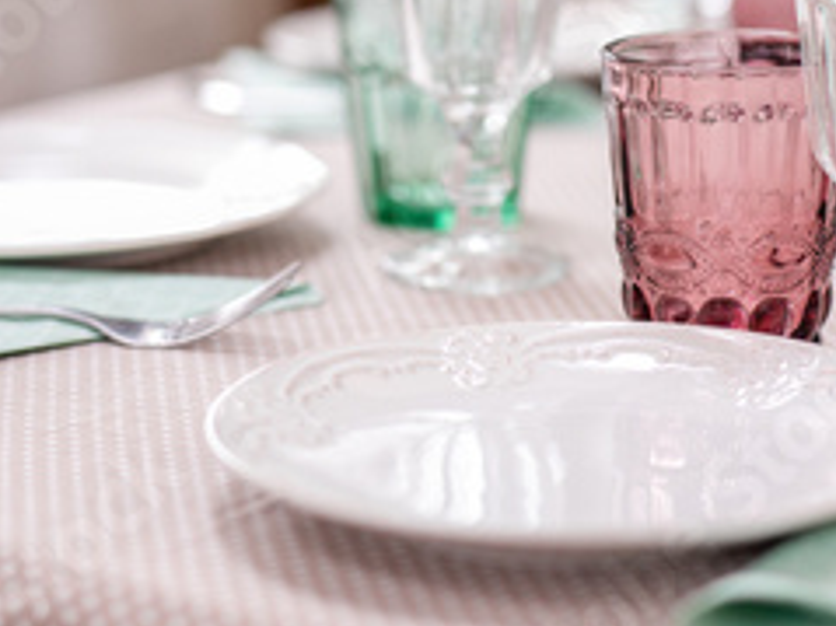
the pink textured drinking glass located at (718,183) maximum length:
0.101 m
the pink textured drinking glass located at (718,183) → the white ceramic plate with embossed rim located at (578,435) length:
0.144 m
